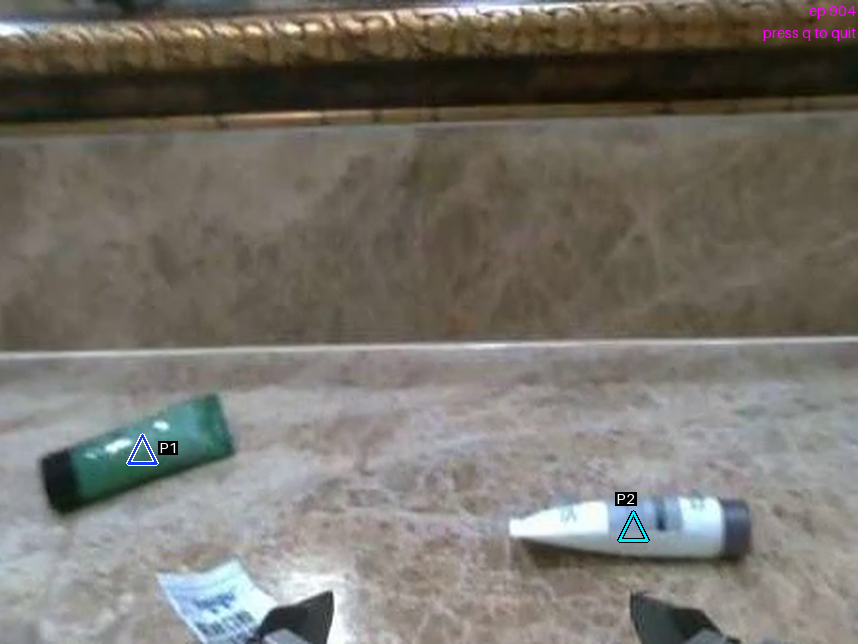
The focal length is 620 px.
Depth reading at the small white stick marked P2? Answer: 30.0 centimetres
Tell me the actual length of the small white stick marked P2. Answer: 11.5 centimetres
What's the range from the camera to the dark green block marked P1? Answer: 35.9 centimetres
